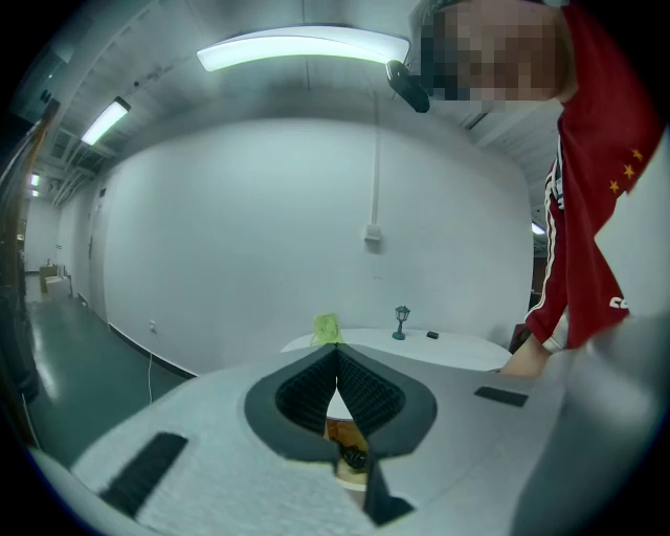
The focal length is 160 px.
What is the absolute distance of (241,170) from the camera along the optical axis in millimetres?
877

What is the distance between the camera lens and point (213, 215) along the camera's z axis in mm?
872

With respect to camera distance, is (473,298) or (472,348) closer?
(472,348)

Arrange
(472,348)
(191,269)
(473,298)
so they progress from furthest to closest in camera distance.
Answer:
(473,298)
(191,269)
(472,348)

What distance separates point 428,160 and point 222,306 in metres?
1.773

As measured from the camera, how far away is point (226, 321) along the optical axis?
889mm

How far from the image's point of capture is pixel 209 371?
2.903 ft

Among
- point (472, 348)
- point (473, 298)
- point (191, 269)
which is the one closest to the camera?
point (472, 348)

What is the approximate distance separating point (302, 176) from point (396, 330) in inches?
44.82

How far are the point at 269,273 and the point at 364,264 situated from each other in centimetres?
57.4

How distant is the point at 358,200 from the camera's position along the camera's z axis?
36.38 inches

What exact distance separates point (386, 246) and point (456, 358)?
716 mm

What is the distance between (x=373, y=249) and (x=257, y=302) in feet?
2.559

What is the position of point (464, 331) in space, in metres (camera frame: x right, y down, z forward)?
(0.993, 0.503, 0.974)

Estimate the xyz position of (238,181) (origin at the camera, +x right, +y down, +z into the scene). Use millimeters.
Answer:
(-653, -569, 878)

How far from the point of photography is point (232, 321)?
892mm

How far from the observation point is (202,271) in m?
0.874

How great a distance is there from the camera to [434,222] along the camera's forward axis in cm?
94.6

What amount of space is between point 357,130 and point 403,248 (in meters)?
0.907

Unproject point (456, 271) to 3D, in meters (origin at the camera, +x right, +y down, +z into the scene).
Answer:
(0.856, 0.035, 0.959)

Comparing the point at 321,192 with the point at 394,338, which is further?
the point at 321,192

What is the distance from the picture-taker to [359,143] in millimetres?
918

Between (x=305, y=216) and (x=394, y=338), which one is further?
(x=305, y=216)
